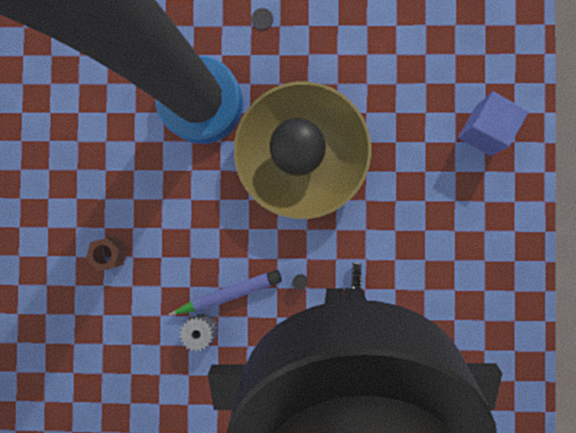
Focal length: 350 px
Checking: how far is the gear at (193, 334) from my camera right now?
37.3 cm.
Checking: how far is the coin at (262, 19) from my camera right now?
39.8 cm.
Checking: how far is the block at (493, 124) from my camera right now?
32.6 cm.
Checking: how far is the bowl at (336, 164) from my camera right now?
37.8 cm.
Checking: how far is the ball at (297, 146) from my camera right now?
32.7 cm.
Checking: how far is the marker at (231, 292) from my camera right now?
37.3 cm.
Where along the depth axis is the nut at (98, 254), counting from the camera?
39.9 cm.
